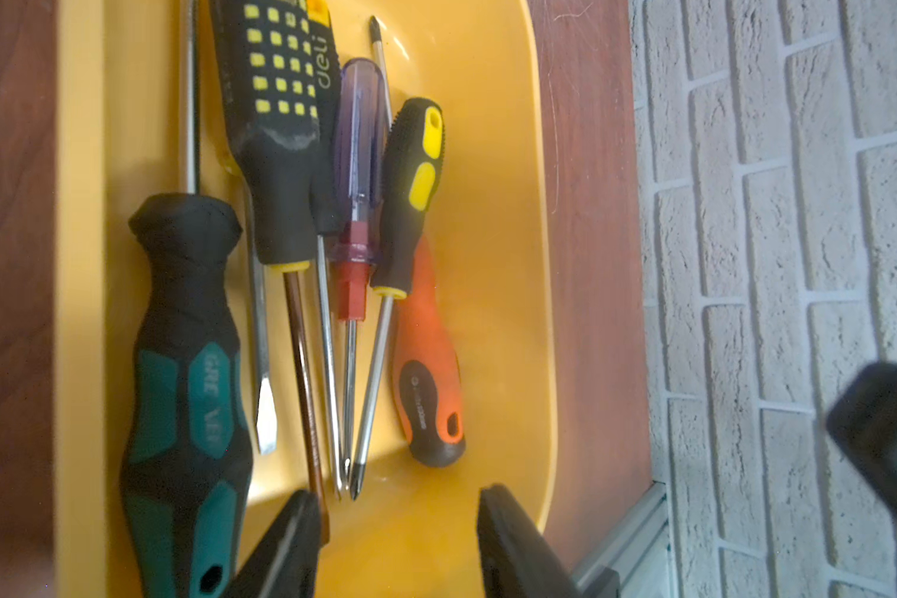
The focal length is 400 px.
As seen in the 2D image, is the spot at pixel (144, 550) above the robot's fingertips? no
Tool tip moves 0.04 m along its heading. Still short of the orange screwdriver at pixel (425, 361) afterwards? yes
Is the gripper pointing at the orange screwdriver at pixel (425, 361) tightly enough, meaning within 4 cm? yes
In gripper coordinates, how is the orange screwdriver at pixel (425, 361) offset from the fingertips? right: 0.009 m, down: 0.020 m and forward: 0.073 m
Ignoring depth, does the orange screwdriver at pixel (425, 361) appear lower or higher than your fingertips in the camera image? higher
